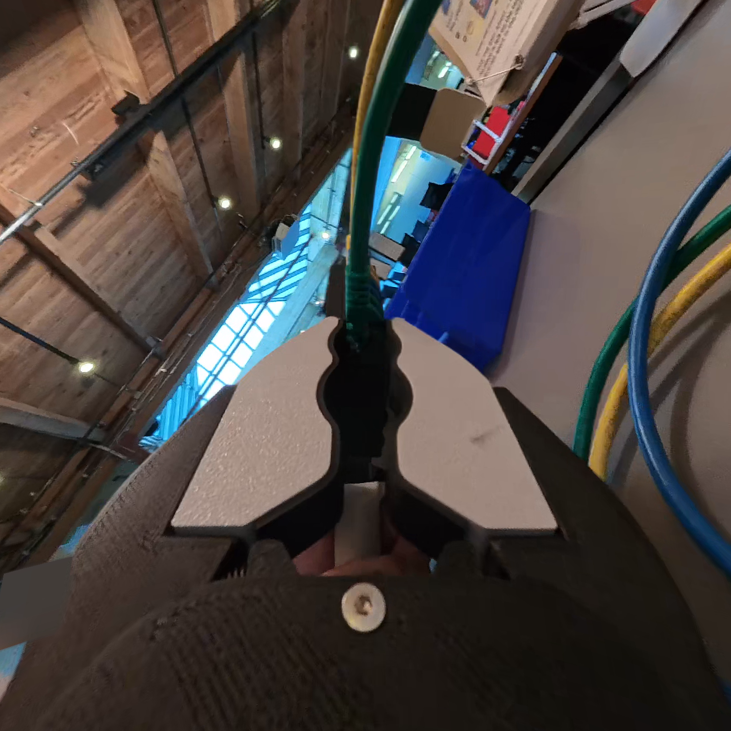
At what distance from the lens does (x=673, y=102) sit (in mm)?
246

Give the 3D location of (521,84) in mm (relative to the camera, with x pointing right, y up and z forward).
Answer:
(163, 295, 375)

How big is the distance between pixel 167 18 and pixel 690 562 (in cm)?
432.2

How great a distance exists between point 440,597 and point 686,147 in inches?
10.90

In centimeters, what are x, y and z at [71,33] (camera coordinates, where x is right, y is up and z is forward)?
(-192.1, 218.1, 232.3)

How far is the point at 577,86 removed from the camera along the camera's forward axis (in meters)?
1.49

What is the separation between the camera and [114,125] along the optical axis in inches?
116.02

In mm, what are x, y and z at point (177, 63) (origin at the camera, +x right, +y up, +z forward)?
(-1669, 2701, 3176)

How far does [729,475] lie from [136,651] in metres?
0.14

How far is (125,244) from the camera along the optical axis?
12.356ft

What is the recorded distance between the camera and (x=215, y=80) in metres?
3.68

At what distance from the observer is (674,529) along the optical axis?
11.5cm

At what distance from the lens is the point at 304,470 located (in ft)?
0.24

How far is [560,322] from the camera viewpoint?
24.9 cm

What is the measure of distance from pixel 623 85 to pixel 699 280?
367 mm

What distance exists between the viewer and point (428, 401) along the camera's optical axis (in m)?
0.09

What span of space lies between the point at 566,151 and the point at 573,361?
0.38 m

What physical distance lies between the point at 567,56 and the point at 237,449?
75.0 cm
